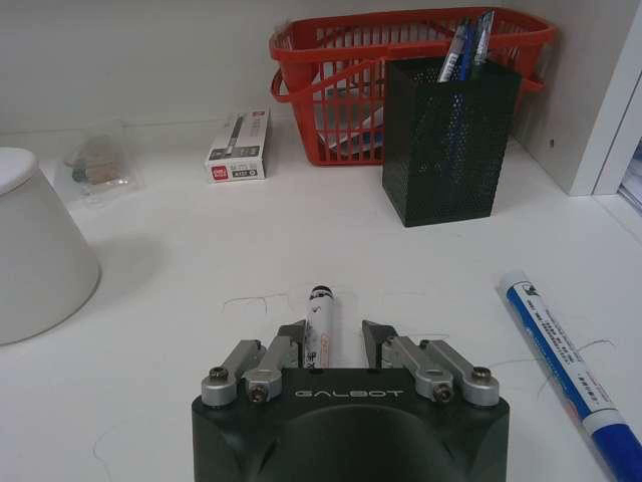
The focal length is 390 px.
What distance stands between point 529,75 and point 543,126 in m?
0.053

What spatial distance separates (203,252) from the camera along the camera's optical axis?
30.4 cm

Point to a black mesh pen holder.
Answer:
(449, 140)

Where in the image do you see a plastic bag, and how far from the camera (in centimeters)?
[95, 167], 41.4 centimeters

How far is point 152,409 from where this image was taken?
0.200 metres

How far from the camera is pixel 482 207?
12.06 inches

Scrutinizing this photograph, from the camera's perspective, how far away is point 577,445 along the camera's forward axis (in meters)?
0.171

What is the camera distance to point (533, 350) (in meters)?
0.211

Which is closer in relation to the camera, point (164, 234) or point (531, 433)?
point (531, 433)

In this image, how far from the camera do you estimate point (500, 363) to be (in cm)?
20.6

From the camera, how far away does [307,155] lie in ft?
1.330

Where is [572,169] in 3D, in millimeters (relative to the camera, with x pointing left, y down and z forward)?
(-213, -62, 323)

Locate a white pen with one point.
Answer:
(321, 316)

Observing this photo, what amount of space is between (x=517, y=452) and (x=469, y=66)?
25.4 centimetres

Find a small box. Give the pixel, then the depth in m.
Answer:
(239, 147), 0.406 m

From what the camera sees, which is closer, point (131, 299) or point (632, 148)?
point (131, 299)

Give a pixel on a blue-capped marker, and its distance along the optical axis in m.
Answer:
(557, 372), 0.189 m

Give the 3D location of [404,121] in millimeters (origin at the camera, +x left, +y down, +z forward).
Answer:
(-63, -87, 277)

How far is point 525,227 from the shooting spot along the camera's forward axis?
299mm

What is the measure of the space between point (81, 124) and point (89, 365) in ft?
1.496

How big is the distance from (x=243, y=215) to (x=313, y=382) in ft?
0.756
